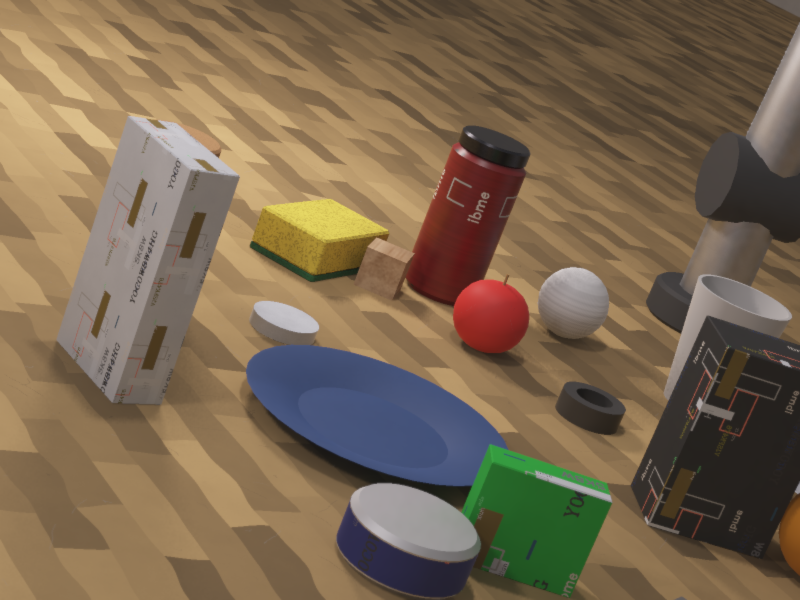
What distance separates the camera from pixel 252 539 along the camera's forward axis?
1.052 metres

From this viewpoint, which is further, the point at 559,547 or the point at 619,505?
the point at 619,505

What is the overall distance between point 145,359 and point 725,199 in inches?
29.95

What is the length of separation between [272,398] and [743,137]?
0.715 meters

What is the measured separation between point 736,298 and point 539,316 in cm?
18.6

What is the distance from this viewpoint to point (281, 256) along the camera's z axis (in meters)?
1.526

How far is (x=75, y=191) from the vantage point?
1.515m

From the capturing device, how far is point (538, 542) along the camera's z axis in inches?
43.93

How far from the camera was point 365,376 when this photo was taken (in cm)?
132.9

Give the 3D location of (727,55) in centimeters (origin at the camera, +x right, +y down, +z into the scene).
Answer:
(72.3, -54.0, 389.3)

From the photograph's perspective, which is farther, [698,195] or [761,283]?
[761,283]

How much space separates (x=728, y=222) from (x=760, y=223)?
0.102 ft

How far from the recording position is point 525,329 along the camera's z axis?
58.79 inches

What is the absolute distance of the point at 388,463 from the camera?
121.3cm

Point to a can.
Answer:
(408, 541)

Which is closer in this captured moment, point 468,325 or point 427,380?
point 427,380

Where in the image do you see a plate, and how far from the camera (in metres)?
(373, 413), 1.286 metres

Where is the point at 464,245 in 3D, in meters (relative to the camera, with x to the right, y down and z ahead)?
(0.057, -0.048, 1.564)

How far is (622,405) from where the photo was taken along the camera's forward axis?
4.754 feet
